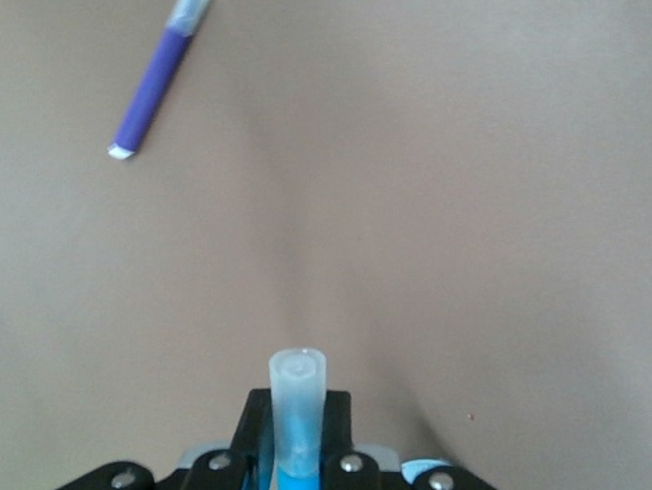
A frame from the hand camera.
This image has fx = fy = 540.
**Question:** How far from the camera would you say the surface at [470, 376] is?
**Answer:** Approximately 12.6 inches.

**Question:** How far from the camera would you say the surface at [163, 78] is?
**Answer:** Approximately 14.2 inches.

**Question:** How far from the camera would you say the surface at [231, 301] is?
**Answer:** Approximately 14.7 inches.

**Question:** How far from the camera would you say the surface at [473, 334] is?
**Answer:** Approximately 12.5 inches.

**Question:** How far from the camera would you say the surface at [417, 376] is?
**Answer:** Approximately 13.1 inches.

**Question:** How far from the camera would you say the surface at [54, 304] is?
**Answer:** Approximately 17.2 inches.

